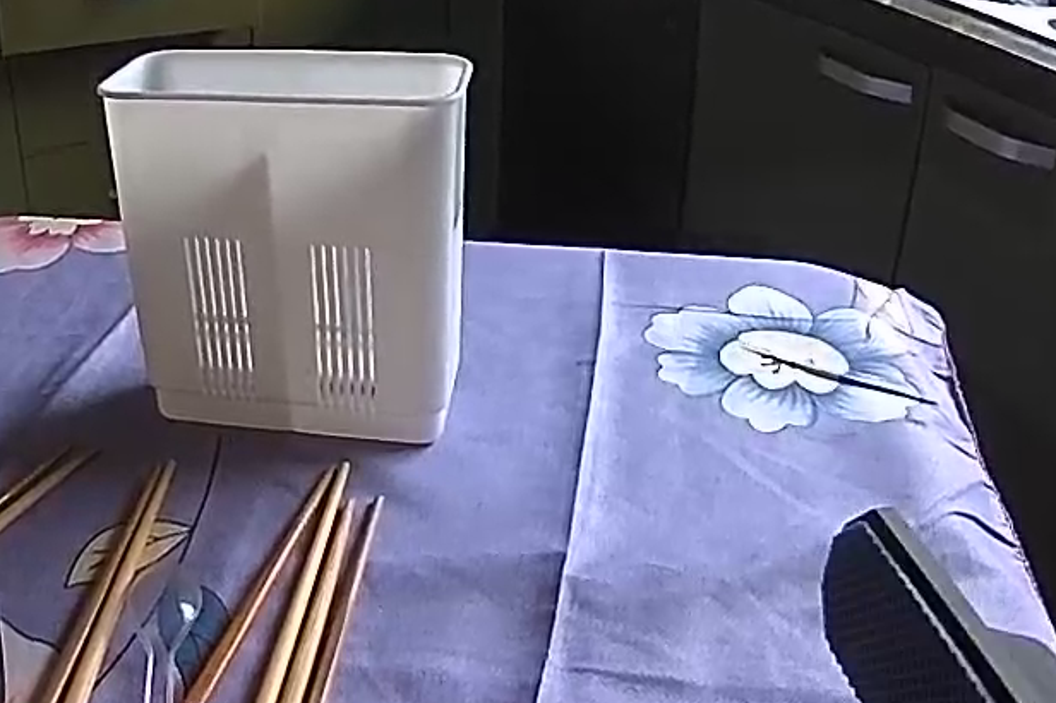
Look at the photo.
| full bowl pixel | full bowl not found |
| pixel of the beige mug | can't see any beige mug |
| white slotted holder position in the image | (288, 242) |
